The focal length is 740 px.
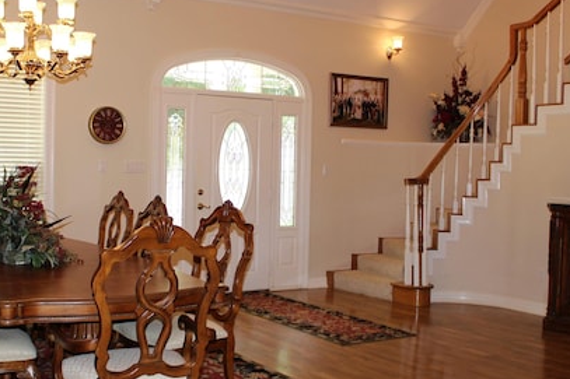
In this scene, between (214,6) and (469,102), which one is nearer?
(214,6)

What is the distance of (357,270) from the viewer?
788 cm

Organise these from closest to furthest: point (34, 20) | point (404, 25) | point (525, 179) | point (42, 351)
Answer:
point (34, 20) → point (42, 351) → point (525, 179) → point (404, 25)

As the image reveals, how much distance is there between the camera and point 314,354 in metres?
5.00

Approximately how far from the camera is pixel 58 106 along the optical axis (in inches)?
245

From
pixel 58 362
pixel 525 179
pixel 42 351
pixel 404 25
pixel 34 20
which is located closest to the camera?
pixel 58 362

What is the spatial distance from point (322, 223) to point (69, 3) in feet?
14.3

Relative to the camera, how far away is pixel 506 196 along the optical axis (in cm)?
693

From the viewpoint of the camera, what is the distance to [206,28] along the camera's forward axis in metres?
7.02

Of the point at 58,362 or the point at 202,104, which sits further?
the point at 202,104

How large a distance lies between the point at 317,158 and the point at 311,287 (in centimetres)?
134

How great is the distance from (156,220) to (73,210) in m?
3.93

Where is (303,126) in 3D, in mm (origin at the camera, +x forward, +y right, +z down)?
(7668, 185, -649)

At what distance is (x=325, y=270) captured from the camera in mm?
7882

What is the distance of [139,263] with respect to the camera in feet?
12.5

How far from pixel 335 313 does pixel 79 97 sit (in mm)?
2895

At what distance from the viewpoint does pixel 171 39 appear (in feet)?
22.3

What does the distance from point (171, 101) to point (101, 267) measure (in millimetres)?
4438

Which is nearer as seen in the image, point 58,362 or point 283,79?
point 58,362

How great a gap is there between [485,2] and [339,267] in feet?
11.3

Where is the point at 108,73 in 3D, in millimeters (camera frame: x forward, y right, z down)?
(6460, -1555, -1025)

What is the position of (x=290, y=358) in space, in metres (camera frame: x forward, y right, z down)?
(4.87, 0.04, 1.11)

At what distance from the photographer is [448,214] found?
726 cm
